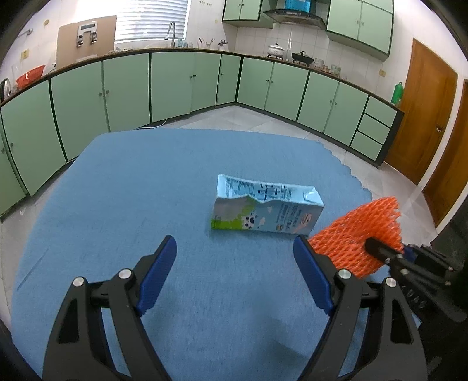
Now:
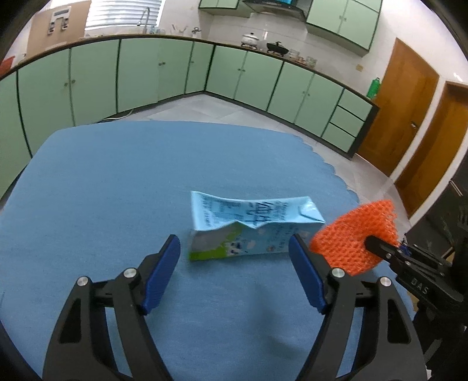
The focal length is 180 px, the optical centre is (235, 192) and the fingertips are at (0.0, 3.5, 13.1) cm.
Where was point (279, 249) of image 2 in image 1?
[287, 229]
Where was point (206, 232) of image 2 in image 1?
[224, 200]
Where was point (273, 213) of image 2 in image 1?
[280, 195]
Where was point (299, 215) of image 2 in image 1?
[303, 200]
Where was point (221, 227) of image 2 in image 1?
[236, 198]
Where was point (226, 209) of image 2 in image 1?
[242, 188]
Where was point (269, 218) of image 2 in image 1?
[276, 198]
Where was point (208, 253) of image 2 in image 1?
[227, 223]
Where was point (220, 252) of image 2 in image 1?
[237, 224]
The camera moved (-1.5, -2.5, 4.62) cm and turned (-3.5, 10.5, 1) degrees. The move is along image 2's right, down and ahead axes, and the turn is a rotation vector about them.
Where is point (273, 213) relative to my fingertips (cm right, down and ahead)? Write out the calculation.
Same point in image 1: (280, 195)
Lens distortion: small
With the camera's turn undone = (280, 195) rotated by (3.5, -10.5, -1) degrees = (246, 184)
Disparity in y = 184 - 213 = -29 px
Pixels from centre = 184 - 192 = -8 px
Depth = (focal length * move down - pixels from centre * move ahead) / disparity = (180 * (-2.5) - (-8) * 4.62) / (-29) = (-450 - (-36.96)) / (-29) = -413.04 / (-29) = 14.2 cm
Right of the camera = (x - centre x) * depth / focal length = (273 - 235) * 14.2 / 180 = 3.0 cm
Down from the camera = (y - centre y) * depth / focal length = (213 - 192) * 14.2 / 180 = 1.7 cm
From the fingertips = (right, down, depth) - fingertips = (3.0, 1.7, 14.2) - (0.0, 3.5, 13.1) = (3.0, -1.8, 1.1) cm
Between the fingers? no
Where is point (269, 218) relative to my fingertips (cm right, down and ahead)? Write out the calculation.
Same point in image 1: (276, 198)
Lens distortion: small
With the camera's turn undone = (276, 198) rotated by (3.5, -10.5, -1) degrees = (242, 187)
Disparity in y = 187 - 218 = -31 px
Pixels from centre = 187 - 192 = -5 px
Depth = (focal length * move down - pixels from centre * move ahead) / disparity = (180 * (-2.5) - (-5) * 4.62) / (-31) = (-450 - (-23.1)) / (-31) = -426.9 / (-31) = 13.8 cm
Right of the camera = (x - centre x) * depth / focal length = (269 - 235) * 13.8 / 180 = 2.6 cm
Down from the camera = (y - centre y) * depth / focal length = (218 - 192) * 13.8 / 180 = 2.0 cm
From the fingertips = (right, down, depth) - fingertips = (2.6, 2.0, 13.8) - (0.0, 3.5, 13.1) = (2.6, -1.5, 0.7) cm
Between the fingers? maybe
